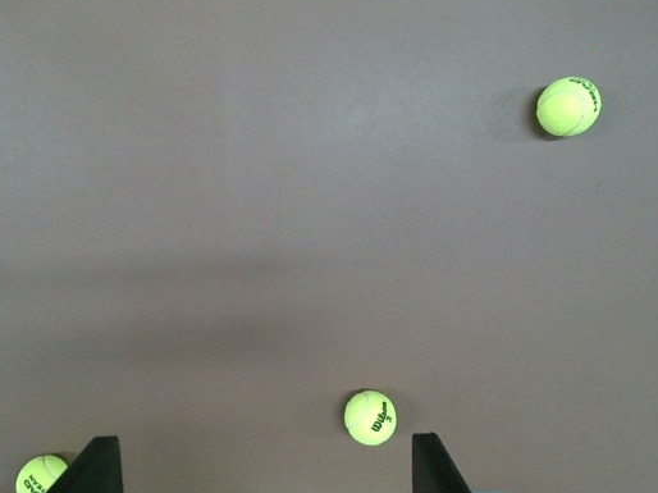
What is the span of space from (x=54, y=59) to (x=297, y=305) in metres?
0.44

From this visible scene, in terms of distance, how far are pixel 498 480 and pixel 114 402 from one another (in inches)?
21.92

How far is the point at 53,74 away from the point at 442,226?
532mm

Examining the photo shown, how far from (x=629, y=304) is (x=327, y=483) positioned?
480mm

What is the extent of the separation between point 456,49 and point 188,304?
471mm

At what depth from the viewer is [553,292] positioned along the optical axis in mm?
668

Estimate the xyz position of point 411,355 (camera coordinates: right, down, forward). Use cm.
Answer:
(11.1, 14.8, 67.6)

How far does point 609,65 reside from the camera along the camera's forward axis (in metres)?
0.63

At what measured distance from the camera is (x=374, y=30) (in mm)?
614

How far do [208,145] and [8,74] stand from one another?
0.882 feet

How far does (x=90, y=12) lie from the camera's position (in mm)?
600

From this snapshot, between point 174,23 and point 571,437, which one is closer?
point 174,23

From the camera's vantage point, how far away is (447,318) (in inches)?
26.36

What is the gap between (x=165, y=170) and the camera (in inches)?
24.85

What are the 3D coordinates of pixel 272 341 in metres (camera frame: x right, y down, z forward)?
(-0.078, 0.129, 0.668)

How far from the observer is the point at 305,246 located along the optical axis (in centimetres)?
65.1

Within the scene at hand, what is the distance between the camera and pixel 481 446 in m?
0.70

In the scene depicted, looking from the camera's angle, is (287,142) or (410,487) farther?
(410,487)

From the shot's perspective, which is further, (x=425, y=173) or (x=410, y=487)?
(x=410, y=487)

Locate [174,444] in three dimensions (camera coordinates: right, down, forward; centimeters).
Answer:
(-22.1, 28.4, 68.6)

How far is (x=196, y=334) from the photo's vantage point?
0.66 meters
